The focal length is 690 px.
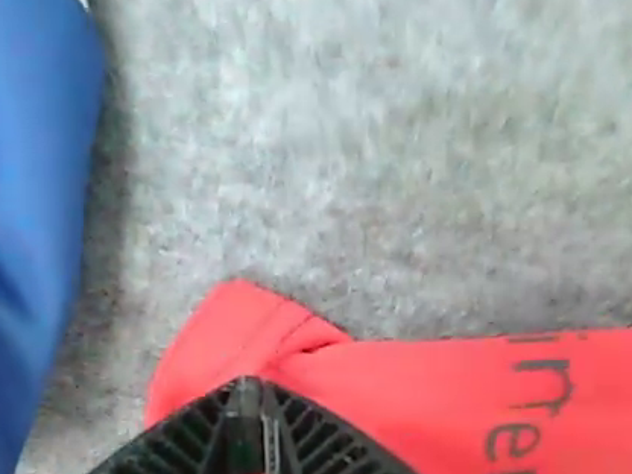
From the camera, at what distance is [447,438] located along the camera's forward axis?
0.139 m

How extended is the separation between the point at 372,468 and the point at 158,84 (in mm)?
81

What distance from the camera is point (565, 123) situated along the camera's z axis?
0.138 m

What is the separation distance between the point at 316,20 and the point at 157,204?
48mm

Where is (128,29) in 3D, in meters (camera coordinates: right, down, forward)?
(-0.035, -0.039, 0.130)

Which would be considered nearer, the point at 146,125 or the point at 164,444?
the point at 164,444

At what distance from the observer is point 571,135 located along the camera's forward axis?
139 millimetres

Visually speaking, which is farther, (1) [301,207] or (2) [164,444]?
(1) [301,207]

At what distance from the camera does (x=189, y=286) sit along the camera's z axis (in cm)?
14.6

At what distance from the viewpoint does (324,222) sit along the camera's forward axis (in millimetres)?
142

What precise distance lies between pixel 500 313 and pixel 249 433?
64 millimetres

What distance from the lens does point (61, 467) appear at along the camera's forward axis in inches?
6.22

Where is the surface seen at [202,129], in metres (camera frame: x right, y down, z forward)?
(-0.022, -0.021, 0.136)

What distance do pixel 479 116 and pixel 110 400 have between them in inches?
3.94

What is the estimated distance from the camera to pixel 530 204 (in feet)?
0.468

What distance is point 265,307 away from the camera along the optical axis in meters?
0.141

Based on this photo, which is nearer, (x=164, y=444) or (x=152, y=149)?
(x=164, y=444)

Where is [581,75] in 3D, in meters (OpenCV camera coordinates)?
(0.050, -0.031, 0.135)

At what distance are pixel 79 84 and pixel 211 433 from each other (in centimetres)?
6.5

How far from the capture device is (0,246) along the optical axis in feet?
0.392

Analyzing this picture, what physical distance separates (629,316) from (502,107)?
0.054m
